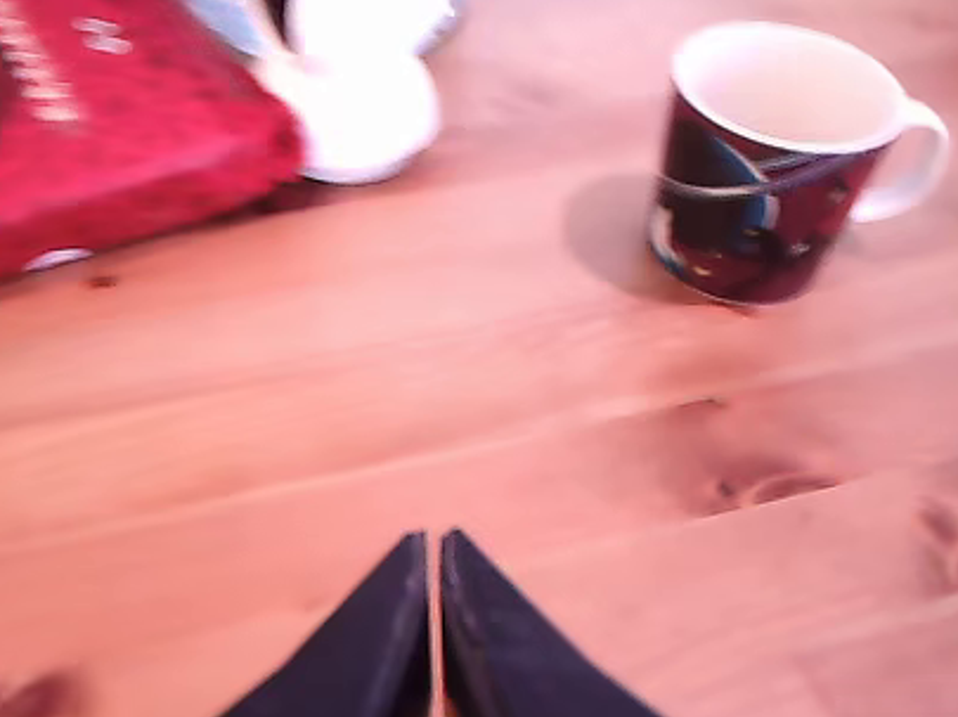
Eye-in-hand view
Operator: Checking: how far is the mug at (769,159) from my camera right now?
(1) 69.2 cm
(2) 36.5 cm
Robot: 2
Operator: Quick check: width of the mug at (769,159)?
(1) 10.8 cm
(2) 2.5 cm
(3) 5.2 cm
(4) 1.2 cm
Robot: 1
